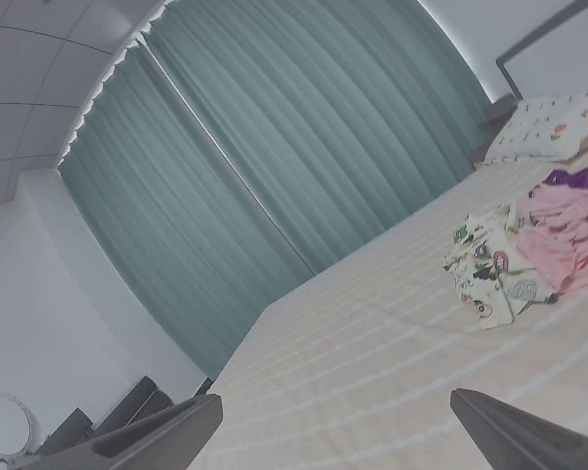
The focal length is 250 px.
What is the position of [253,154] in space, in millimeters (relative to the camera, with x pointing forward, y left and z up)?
(1748, 287, 559)

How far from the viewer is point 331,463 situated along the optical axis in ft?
0.906

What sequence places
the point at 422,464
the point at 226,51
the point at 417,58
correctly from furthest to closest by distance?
the point at 226,51, the point at 417,58, the point at 422,464

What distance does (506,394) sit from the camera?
196mm

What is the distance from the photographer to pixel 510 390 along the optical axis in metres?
0.196

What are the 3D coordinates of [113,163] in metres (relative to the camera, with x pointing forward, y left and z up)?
(2.035, 1.638, 0.686)

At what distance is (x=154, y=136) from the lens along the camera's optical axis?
1887mm

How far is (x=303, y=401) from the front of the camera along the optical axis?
466mm

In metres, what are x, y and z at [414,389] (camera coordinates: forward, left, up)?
(0.311, -0.183, -0.236)

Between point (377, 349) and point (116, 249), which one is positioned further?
point (116, 249)

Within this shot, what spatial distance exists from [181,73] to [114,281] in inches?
75.93

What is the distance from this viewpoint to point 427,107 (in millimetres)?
1425

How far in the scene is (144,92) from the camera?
1817 mm

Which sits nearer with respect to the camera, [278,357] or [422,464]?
[422,464]

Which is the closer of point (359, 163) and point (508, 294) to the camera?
point (508, 294)

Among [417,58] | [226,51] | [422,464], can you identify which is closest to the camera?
[422,464]

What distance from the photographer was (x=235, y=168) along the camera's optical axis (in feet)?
5.887

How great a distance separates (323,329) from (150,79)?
7.456ft

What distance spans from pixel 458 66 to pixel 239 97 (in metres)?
1.501

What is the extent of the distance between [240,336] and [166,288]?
2.705ft

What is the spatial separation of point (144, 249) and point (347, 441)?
2356 millimetres

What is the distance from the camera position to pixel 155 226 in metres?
2.072

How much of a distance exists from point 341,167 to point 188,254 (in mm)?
1394
